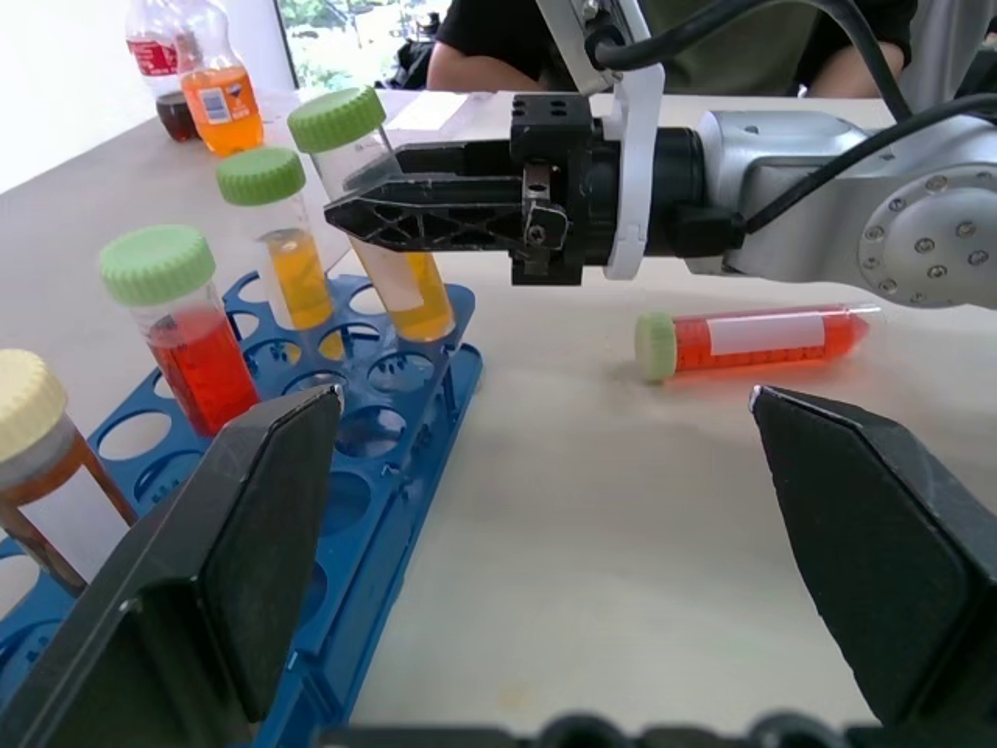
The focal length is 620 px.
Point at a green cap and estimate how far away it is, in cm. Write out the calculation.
Position in the image: (158, 264)
Edges: (104, 282), (208, 247)
Size in pixels = sqrt((208 - 104)**2 + (282 - 247)**2) = 110 px
Real size ~ 3.4 cm
Distance = focal length * real size / size in pixels = 620 * 3.4 / 110 = 19.2 cm
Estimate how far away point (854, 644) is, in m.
0.076
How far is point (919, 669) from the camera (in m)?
0.065
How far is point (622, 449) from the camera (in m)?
0.279
